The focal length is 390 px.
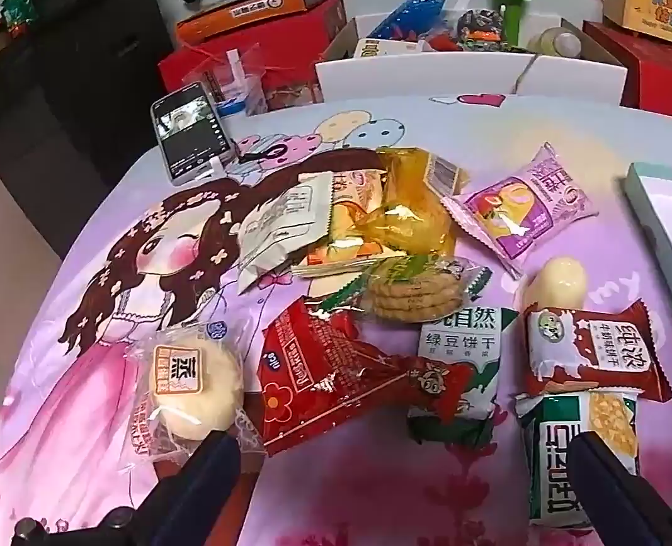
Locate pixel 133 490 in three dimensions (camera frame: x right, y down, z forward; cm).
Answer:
(-13.2, 12.5, 18.8)

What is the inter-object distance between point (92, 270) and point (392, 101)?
36.4 cm

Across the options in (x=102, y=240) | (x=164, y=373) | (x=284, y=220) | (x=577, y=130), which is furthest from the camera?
(x=102, y=240)

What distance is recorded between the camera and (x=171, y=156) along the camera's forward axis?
0.403 m

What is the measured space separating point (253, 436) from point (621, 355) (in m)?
0.189

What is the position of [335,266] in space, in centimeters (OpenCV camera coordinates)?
(0.0, -0.4, 23.7)

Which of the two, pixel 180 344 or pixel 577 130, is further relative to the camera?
pixel 577 130

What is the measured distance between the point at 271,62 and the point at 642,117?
54.5 cm

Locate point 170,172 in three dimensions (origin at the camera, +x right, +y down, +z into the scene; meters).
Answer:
(-0.185, -0.114, 0.394)

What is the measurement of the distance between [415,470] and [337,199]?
0.170m

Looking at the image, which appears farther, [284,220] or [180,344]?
[284,220]

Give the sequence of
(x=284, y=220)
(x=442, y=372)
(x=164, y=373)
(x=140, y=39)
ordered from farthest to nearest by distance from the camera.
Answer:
(x=140, y=39)
(x=284, y=220)
(x=164, y=373)
(x=442, y=372)

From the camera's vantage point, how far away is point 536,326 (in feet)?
0.567

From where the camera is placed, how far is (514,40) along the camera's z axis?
577 mm

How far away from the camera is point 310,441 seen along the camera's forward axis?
188 millimetres

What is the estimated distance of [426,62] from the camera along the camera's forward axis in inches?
16.65

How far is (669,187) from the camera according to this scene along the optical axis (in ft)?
0.764

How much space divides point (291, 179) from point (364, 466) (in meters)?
0.251

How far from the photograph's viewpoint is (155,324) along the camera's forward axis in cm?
27.1

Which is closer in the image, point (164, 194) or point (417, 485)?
point (417, 485)

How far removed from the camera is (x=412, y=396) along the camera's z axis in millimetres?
155

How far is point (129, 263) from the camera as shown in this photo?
319 mm

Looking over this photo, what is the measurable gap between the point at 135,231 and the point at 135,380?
169 mm
